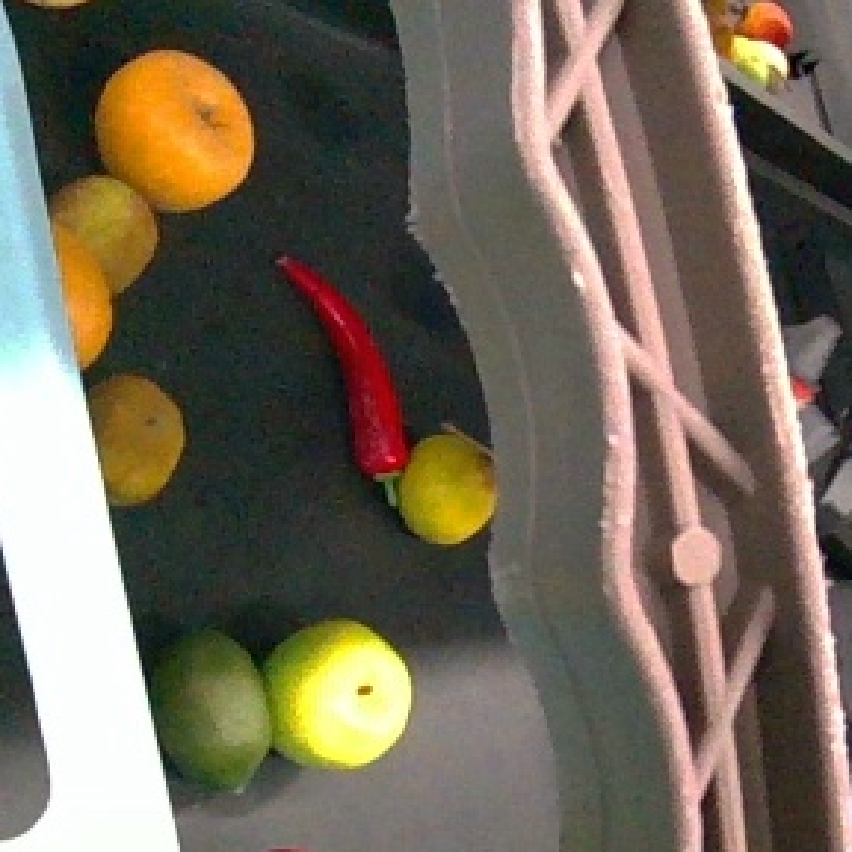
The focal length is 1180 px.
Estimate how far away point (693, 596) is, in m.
0.067
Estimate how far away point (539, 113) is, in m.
0.066
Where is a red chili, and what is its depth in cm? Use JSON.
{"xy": [383, 451], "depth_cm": 71.0}
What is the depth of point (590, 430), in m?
0.065
